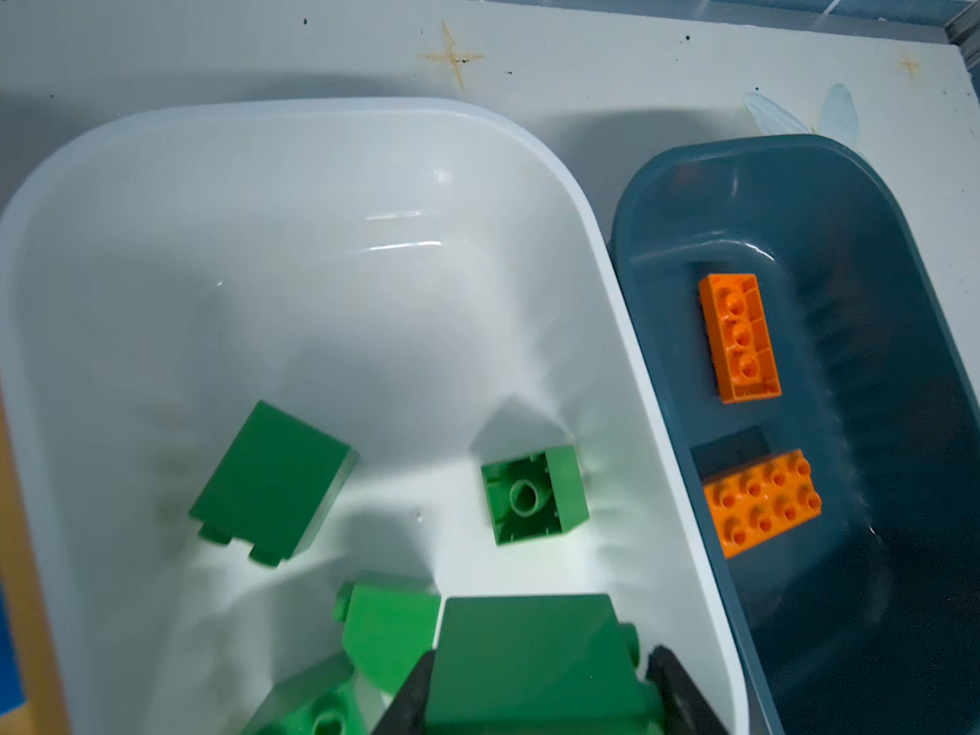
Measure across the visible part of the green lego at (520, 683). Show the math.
Physical span ≈ 3.7 cm
Edge pixels: (430, 683), (643, 683)
Span in pixels = 643 - 430 = 213 px
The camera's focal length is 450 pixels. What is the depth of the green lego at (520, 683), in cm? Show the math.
Depth = focal length * physical span / span in pixels = 450 * 3.7 / 213 = 7.8 cm
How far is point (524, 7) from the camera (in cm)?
24.8
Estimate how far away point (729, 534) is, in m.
0.204
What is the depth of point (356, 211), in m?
0.167
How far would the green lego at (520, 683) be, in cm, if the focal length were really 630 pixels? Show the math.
Depth = focal length * physical span / span in pixels = 630 * 3.7 / 213 = 10.9 cm
